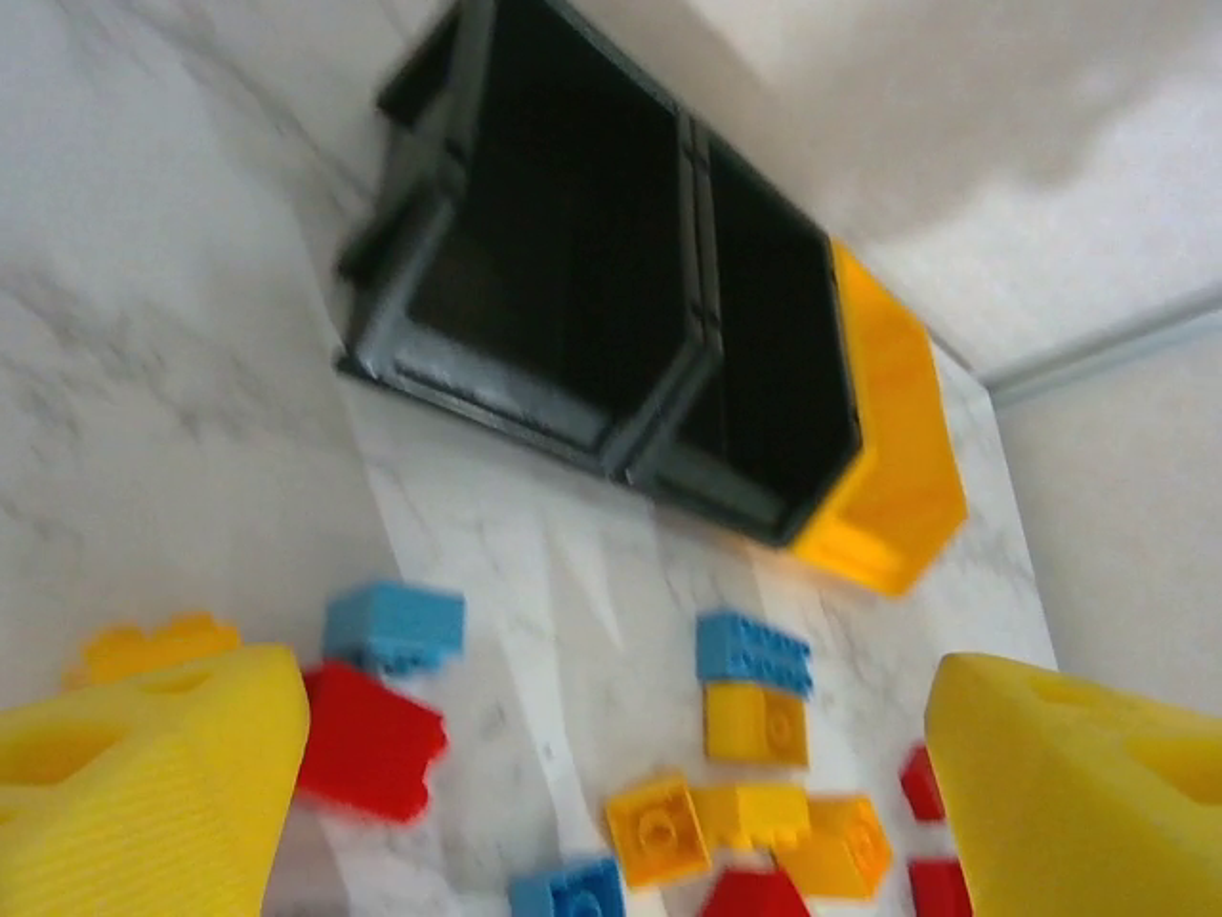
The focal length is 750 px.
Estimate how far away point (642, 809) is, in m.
0.278
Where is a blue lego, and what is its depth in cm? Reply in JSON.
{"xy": [739, 648], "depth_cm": 34.1}
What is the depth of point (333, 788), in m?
0.188
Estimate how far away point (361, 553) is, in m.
0.250
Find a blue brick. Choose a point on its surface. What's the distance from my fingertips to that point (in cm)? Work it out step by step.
Where the fingertips would meet: at (616, 688), depth: about 9.5 cm
Blue brick: at (579, 889), depth: about 24.3 cm
Ahead = object depth - fingertip depth = 24.3 - 9.5 = 14.8 cm
Right of the fingertips: about -1.0 cm
Down from the fingertips: about 11.3 cm
Total distance = sqrt(ahead^2 + right^2 + down^2) = sqrt(14.8^2 + (-1.0)^2 + 11.3^2) = 18.6 cm
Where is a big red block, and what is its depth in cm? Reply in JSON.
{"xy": [375, 744], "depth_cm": 20.0}
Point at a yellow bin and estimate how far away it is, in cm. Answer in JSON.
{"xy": [898, 505], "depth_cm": 46.8}
